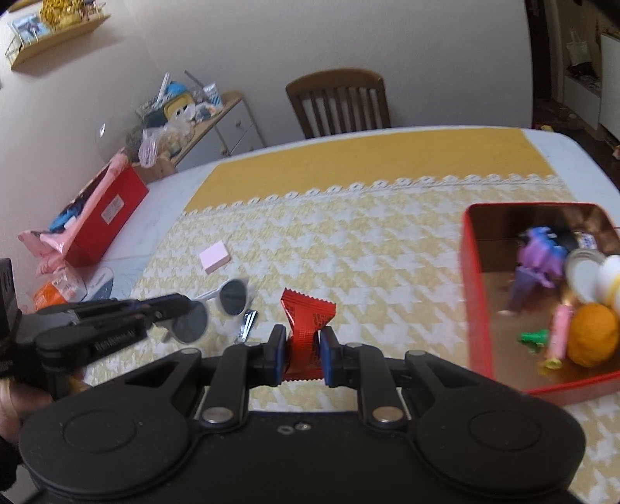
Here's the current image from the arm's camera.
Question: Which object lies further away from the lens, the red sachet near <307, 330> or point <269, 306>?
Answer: point <269, 306>

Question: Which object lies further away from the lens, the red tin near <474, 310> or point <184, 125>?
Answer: point <184, 125>

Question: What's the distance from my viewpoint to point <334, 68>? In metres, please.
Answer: about 0.958 metres

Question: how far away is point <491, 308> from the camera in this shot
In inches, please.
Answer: about 9.0 inches

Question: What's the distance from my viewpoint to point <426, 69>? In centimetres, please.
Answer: about 87.0 centimetres

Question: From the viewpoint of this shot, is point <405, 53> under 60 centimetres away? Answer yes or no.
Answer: no

